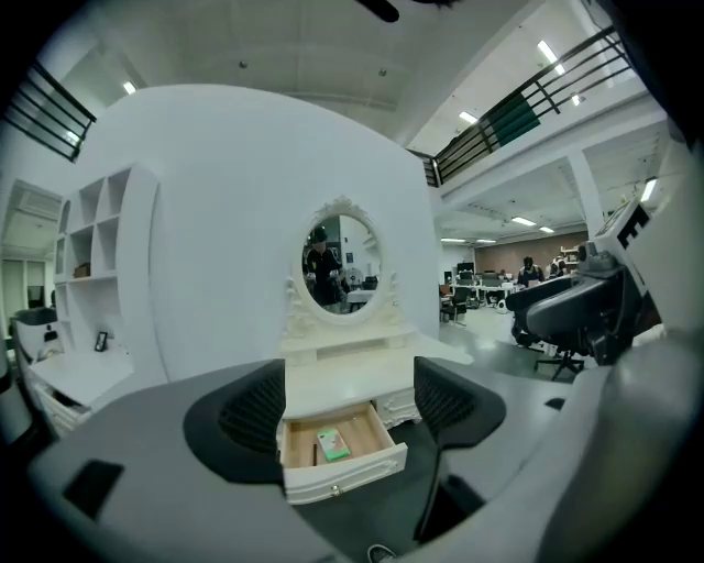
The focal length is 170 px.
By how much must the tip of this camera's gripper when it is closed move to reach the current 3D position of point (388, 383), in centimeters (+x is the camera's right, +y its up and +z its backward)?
(13.4, -33.9, -45.6)

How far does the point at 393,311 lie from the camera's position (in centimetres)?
98.4

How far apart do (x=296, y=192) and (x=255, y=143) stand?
1.581 feet

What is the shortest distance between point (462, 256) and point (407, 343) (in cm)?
570.5

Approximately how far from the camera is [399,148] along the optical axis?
42.18 inches

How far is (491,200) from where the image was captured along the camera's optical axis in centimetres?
263.2

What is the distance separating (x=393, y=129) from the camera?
4082 millimetres

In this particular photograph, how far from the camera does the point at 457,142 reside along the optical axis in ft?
8.186

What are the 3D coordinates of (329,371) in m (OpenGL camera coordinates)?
(-0.098, -0.406, -0.684)

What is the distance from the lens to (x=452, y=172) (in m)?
2.735

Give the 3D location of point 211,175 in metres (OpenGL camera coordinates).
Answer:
(-0.860, 0.647, -0.744)

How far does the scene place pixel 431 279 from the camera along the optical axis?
1108mm

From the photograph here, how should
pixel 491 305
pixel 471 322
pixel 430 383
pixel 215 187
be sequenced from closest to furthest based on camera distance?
pixel 430 383 → pixel 215 187 → pixel 471 322 → pixel 491 305

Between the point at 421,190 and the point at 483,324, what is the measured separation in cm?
385.9

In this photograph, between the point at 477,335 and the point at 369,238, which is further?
the point at 477,335

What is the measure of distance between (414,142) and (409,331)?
6027 millimetres

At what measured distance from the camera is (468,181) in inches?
95.65

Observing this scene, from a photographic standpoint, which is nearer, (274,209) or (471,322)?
(274,209)

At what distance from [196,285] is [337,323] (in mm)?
845

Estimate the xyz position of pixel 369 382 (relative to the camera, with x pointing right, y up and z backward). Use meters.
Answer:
(0.069, -0.398, -0.587)

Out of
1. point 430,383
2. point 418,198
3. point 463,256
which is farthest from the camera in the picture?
point 463,256

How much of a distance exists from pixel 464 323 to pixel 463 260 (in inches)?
104.27

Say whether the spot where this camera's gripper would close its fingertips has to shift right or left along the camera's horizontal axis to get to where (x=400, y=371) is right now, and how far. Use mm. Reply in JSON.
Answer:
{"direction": "right", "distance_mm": 201}

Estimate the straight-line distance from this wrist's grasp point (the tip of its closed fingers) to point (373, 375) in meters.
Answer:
0.627

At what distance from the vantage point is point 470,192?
247.3cm

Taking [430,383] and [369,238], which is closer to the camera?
[430,383]

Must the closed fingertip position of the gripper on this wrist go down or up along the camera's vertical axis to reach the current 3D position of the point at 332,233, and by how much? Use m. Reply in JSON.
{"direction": "up", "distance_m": 0.320}
